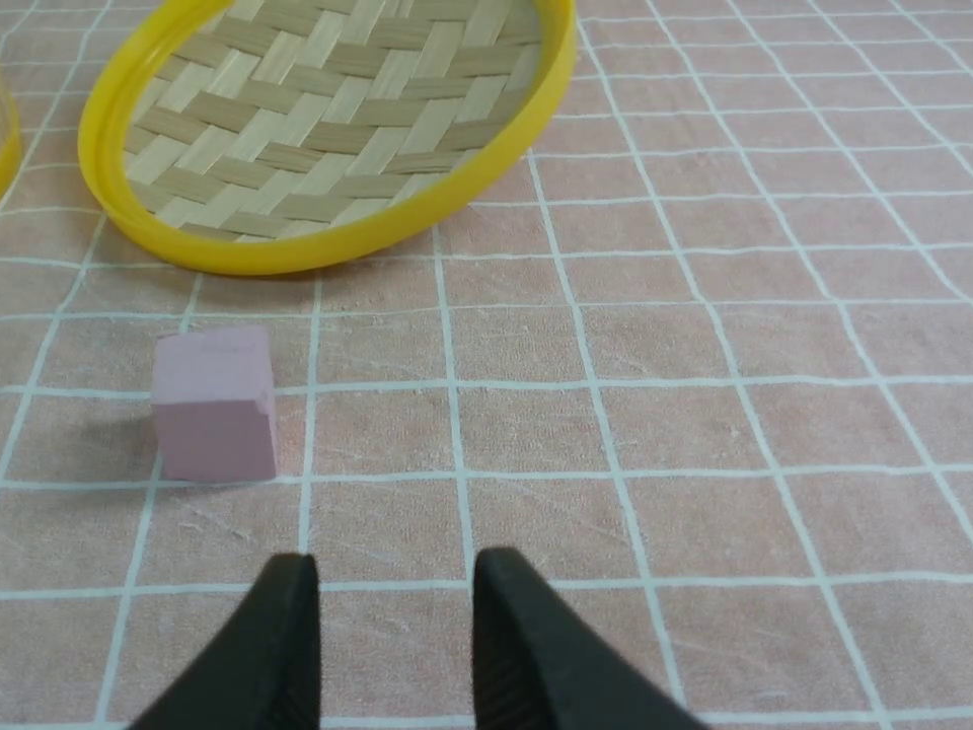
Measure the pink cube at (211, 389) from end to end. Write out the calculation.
True span ≈ 4.6 cm
Edges: (208, 331), (218, 481)
Span in pixels = √((218 - 208)² + (481 - 331)²) = 150 px
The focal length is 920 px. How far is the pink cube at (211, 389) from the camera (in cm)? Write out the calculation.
Depth = focal length × true span / span in pixels = 920 × 4.6 / 150 = 28.2 cm
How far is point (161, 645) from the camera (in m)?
0.245
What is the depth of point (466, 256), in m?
0.370
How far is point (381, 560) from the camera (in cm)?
26.1
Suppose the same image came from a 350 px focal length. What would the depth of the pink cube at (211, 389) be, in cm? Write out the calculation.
Depth = focal length × true span / span in pixels = 350 × 4.6 / 150 = 10.7 cm
